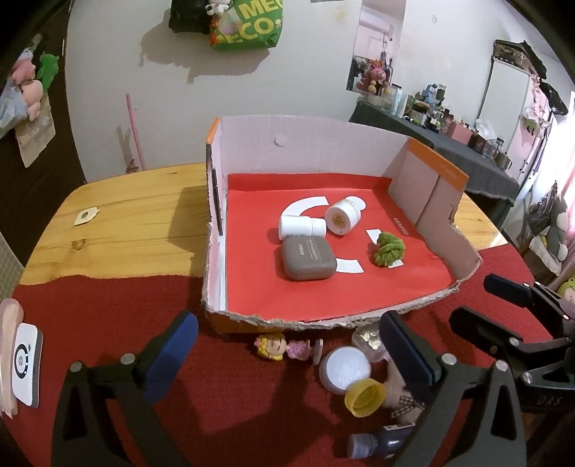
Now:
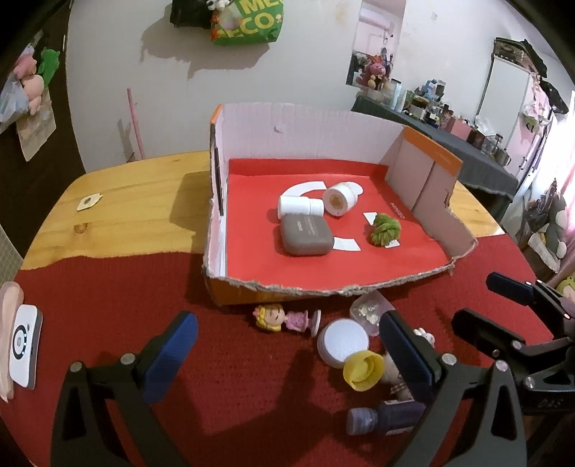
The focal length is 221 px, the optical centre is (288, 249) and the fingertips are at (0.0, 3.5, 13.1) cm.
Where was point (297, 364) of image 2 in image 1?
[299, 392]
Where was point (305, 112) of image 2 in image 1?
[306, 124]
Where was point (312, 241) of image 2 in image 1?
[314, 266]
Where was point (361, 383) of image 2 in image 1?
[362, 410]
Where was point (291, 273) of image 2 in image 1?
[293, 301]
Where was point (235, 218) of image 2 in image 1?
[234, 238]
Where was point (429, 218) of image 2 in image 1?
[433, 234]
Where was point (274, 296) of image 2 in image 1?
[276, 328]
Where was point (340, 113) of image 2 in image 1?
[342, 125]
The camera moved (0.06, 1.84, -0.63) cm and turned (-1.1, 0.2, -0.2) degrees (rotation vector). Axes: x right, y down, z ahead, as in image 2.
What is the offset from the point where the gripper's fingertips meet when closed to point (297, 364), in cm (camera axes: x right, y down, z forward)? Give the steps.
In image 1: (299, 392)
Lens distortion: too large to triangulate
Depth ≈ 14.7 cm
Right of the camera ≈ 0.7 cm
Down from the camera ≈ 8.5 cm
From the fingertips = (right, down, depth) - fingertips = (0.7, 8.5, 14.7) - (0.0, 3.5, 13.1) = (0.7, 5.0, 1.6) cm
Is that point where the fingertips would close? no
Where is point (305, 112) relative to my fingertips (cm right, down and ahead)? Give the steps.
In image 1: (306, 124)
Lens distortion: too large to triangulate
Depth ≈ 25.4 cm
Right of the camera ≈ 2.3 cm
Down from the camera ≈ -18.3 cm
From the fingertips = (right, down, depth) - fingertips = (2.3, -18.3, 25.4) - (0.0, 3.5, 13.1) = (2.3, -21.8, 12.3) cm
Is that point where the fingertips would close? no
